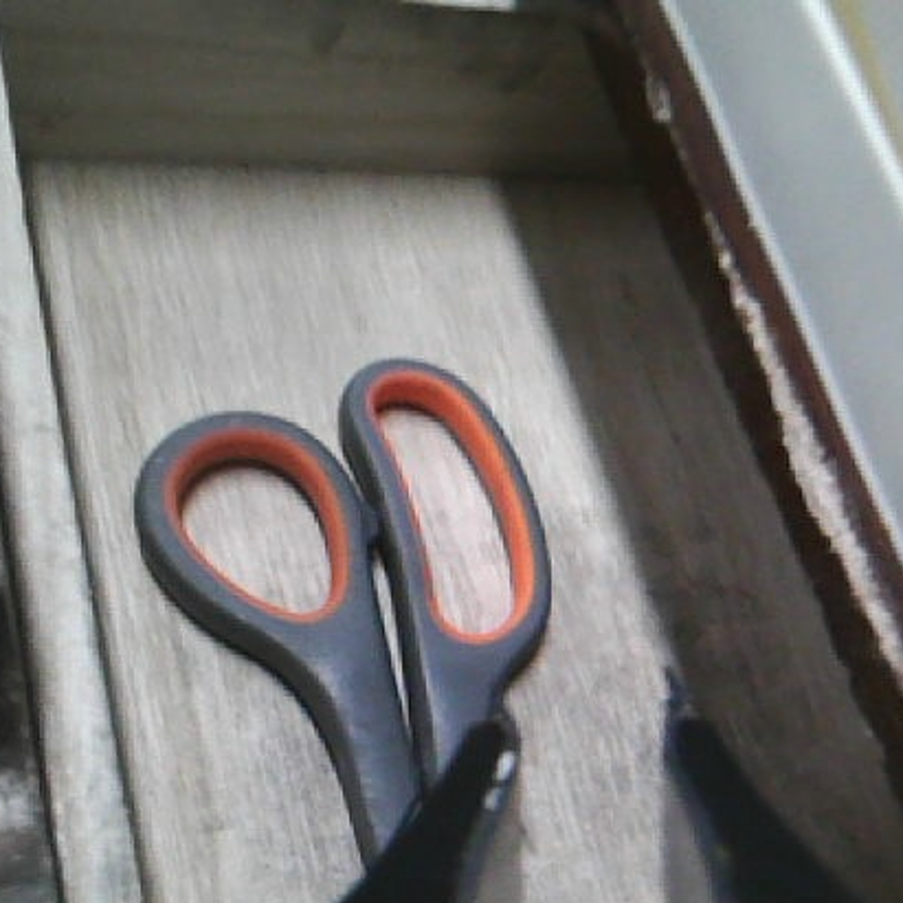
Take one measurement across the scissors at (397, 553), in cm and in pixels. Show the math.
Physical size ~ 6.9 cm
Edge pixels: (256, 659), (519, 464)
Apparent size = sqrt((519 - 256)**2 + (659 - 464)**2) = 327 px
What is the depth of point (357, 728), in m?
0.193
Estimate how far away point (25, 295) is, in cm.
17.5
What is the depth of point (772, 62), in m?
0.177
